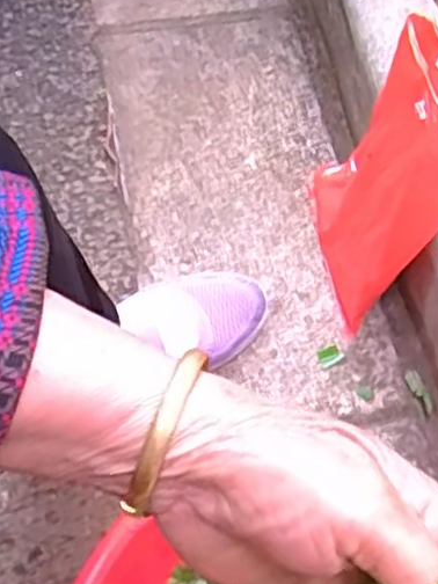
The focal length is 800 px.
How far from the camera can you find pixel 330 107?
0.911 meters

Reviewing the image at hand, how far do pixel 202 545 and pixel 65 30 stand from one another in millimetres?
781

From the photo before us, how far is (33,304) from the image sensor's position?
0.265 metres

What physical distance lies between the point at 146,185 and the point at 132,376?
609 mm

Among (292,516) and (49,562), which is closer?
(292,516)

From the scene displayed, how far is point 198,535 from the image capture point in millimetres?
271

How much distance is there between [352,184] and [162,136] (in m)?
0.231

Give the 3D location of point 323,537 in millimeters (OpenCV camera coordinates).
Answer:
(31, 71, 239)

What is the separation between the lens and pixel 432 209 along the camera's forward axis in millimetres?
647

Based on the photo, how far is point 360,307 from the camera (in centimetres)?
76.1

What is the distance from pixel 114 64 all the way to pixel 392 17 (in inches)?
12.70

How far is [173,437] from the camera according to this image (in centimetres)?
26.1

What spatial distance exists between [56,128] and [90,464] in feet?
2.179

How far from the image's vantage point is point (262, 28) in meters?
0.944

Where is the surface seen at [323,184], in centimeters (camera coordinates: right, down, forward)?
(11.2, -11.5, 84.3)

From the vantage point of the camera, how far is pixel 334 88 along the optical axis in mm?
936

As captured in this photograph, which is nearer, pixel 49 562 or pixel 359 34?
pixel 49 562

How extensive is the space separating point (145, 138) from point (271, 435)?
0.673 metres

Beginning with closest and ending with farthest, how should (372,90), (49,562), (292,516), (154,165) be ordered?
1. (292,516)
2. (49,562)
3. (372,90)
4. (154,165)

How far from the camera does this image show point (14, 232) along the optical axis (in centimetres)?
27.6

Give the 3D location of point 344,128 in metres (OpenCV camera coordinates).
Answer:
(0.144, -0.188, 0.896)

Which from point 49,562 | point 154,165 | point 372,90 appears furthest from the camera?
point 154,165
